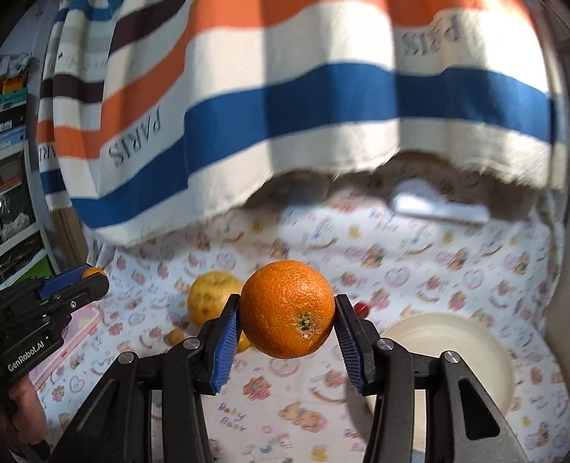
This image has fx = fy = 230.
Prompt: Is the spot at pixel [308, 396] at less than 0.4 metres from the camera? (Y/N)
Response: Y

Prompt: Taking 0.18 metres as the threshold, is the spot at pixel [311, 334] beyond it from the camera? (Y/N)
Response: N

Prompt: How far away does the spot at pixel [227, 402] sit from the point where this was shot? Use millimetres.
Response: 191

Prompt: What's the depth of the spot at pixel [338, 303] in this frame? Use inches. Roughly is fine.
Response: 4

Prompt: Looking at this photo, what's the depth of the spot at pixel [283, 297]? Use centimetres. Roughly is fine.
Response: 10

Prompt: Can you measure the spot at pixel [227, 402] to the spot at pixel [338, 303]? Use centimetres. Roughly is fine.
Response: 19

